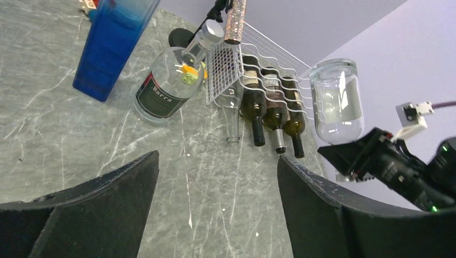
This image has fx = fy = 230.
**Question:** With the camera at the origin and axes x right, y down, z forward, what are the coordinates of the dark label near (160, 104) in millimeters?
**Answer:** -123, -48, 426

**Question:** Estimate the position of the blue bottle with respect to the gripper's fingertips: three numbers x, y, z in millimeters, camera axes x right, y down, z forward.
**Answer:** -130, -163, 149

